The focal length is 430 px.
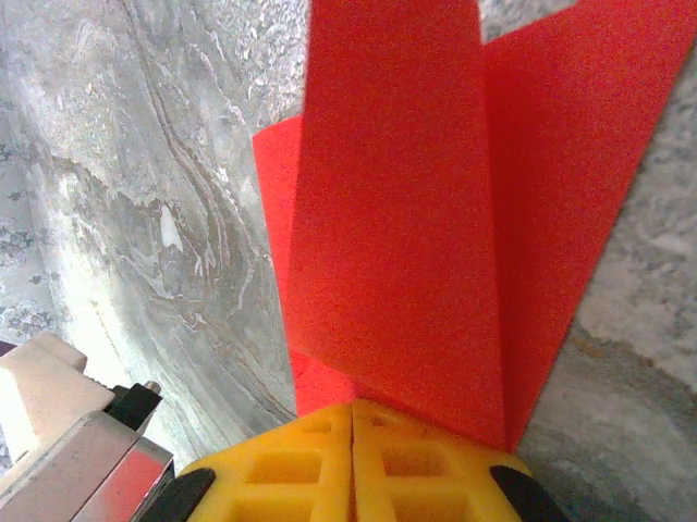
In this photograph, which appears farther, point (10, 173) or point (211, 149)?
point (10, 173)

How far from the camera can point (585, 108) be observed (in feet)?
0.159

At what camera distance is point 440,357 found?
6.7cm

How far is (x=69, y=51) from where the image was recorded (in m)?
0.226

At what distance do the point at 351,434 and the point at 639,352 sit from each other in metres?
0.047

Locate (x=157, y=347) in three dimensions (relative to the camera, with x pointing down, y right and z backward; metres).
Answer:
(0.045, -0.100, -0.220)

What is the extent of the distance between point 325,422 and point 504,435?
32 millimetres

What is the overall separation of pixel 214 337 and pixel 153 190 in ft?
0.217

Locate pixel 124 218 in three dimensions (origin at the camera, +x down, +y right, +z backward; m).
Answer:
(-0.022, -0.114, -0.213)

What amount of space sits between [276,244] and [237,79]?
4.2cm

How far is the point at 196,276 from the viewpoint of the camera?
0.511ft

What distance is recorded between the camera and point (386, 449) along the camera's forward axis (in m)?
0.070

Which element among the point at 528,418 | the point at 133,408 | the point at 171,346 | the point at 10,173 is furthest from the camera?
the point at 10,173

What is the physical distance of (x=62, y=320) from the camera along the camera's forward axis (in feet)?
1.845

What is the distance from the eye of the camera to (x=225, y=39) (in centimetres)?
10.6

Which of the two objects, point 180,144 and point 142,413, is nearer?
point 142,413

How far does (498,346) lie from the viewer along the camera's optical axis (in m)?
0.063
